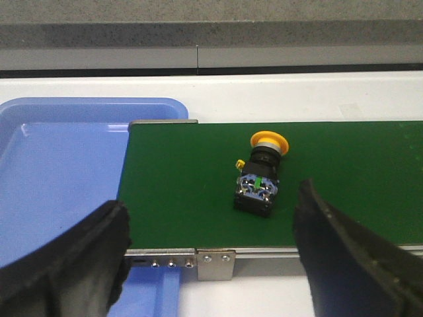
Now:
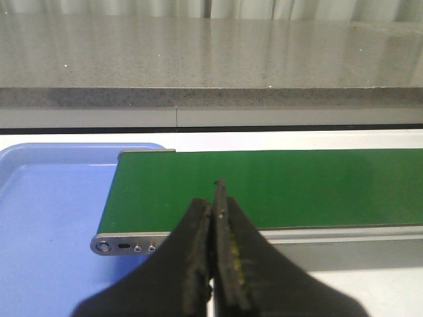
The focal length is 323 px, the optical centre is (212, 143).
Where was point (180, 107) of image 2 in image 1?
[201, 46]
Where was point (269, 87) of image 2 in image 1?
[319, 19]
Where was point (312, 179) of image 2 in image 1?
[373, 168]
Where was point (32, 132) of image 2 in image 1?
[30, 75]
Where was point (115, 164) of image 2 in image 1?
[127, 123]
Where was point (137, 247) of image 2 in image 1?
[154, 264]
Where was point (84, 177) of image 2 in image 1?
[92, 142]
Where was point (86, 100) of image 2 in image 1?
[86, 39]
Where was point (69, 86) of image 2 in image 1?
[62, 21]
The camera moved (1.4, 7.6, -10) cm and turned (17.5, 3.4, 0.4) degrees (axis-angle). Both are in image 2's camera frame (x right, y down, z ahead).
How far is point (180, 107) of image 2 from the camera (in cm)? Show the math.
Match in image 1: (201, 46)
Lens distortion: small
Without the rotation = (201, 46) rotated by (-17.5, -3.4, -0.4) degrees = (182, 147)
Disparity in y = 147 - 107 = 40 px
Pixels from centre = 147 - 143 = 4 px
Depth = (focal length × move down - pixels from centre × move ahead) / disparity = (323 × 7.6 - 4 × (-10)) / 40 = (2454.8 - (-40)) / 40 = 2494.8 / 40 = 62.4 cm
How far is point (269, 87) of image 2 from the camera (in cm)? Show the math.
Match in image 1: (319, 19)
Lens distortion: small
Without the rotation = (319, 19) rotated by (-17.5, -3.4, -0.4) degrees = (291, 124)
Disparity in y = 124 - 87 = 37 px
Pixels from centre = 124 - 143 = -19 px
Depth = (focal length × move down - pixels from centre × move ahead) / disparity = (323 × 7.6 - (-19) × (-10)) / 37 = (2454.8 - 190) / 37 = 2264.8 / 37 = 61.2 cm
